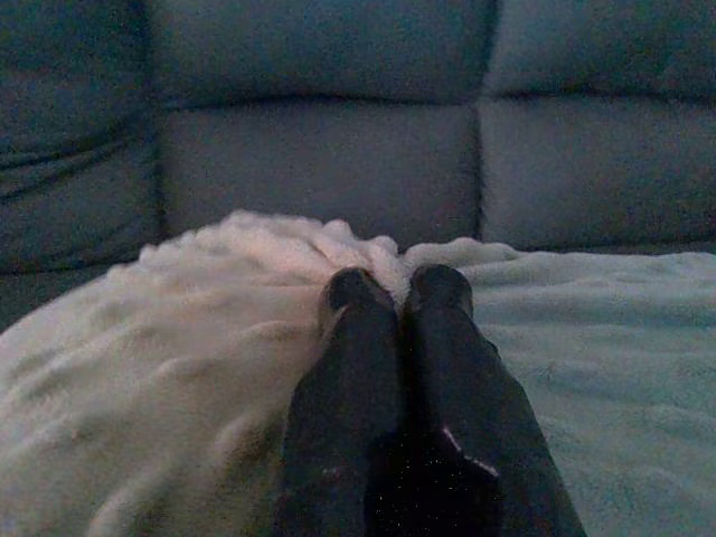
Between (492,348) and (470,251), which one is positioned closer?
(492,348)

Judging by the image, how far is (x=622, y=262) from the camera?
147mm

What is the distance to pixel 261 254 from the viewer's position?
0.449ft

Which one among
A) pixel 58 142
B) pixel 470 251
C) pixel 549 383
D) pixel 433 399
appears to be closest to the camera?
pixel 433 399

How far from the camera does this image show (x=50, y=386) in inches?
3.26

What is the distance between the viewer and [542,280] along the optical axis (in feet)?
0.44

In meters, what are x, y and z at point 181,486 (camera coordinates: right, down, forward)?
(-0.028, 0.033, 0.070)

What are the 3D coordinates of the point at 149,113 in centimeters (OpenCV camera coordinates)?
(-32.9, -23.9, 69.7)

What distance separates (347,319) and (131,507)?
42 millimetres

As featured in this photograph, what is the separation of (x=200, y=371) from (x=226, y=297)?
0.03 m

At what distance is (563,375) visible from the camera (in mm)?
99

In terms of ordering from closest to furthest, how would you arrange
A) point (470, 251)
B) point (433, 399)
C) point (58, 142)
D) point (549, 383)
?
point (433, 399) → point (549, 383) → point (470, 251) → point (58, 142)

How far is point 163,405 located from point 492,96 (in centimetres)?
79.6

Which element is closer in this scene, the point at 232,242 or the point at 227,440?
the point at 227,440

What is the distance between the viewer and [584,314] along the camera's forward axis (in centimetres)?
11.9

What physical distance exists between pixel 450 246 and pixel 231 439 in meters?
0.09

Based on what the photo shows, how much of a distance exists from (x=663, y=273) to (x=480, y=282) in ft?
0.20

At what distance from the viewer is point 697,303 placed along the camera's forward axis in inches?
4.81

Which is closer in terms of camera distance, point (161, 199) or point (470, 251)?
point (470, 251)

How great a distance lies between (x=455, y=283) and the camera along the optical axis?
0.09m

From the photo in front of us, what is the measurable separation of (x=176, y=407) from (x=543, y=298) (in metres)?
0.09

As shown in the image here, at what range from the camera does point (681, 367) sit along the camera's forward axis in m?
0.10

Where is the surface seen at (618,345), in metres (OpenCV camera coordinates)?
(0.061, 0.018, 0.110)
